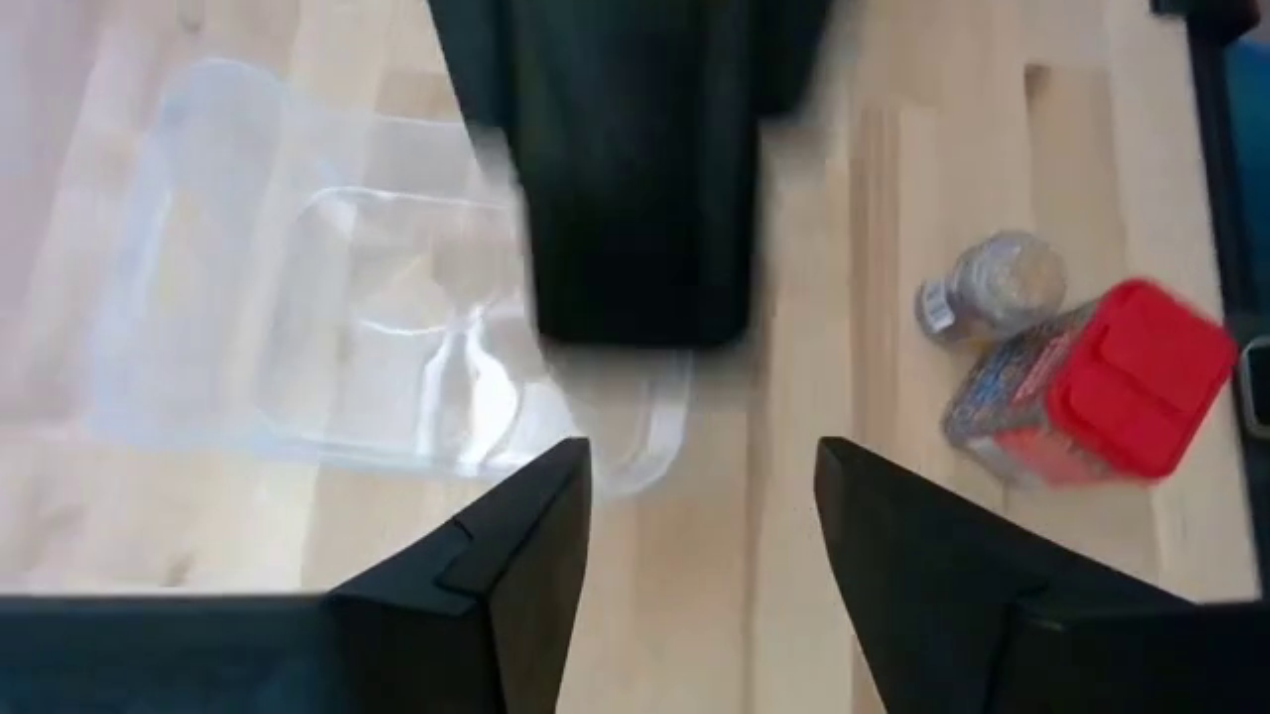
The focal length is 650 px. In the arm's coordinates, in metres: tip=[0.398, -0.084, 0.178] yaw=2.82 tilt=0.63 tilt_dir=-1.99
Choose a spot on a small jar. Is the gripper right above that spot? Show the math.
Small jar: at (999, 294)
Going straight down, the gripper lands at: (638, 518)
Offset right in the image ≈ 0.139 m
Offset up in the image ≈ 0.082 m
Image right, in the arm's axes = (cos(yaw), sin(yaw)) = (cos(2.82), sin(2.82)) = (-0.949, 0.316)
Image up, in the arm's axes = (-sin(yaw), cos(yaw)) = (-0.316, -0.949)
Move = offset right × image right + offset up × image up = 0.139 × (-0.949, 0.316) + 0.082 × (-0.316, -0.949) = (-0.158, -0.034) m
Target = tip + move = (0.398, -0.084) + (-0.158, -0.034) = (0.240, -0.118) m
Distance to move = √((-0.158)² + (-0.034)²) = 0.162 m
Lined up (within 0.02 m)? 0.162 ≥ 0.02, so no
